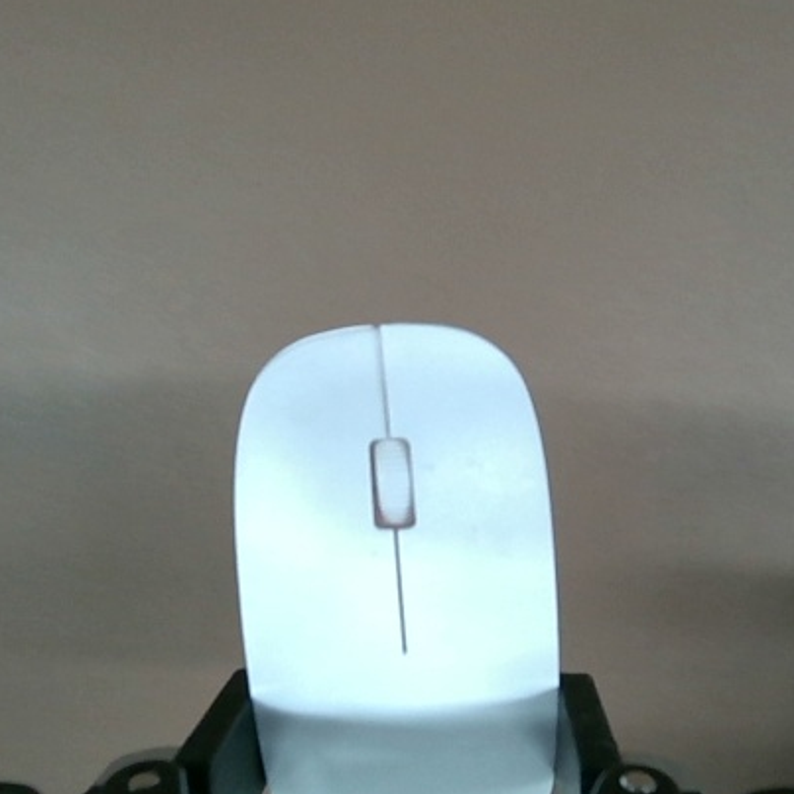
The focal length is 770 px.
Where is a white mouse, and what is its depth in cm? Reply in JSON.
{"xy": [398, 599], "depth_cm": 14.0}
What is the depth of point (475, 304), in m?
0.307
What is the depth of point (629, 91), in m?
0.305
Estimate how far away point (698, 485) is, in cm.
31.7
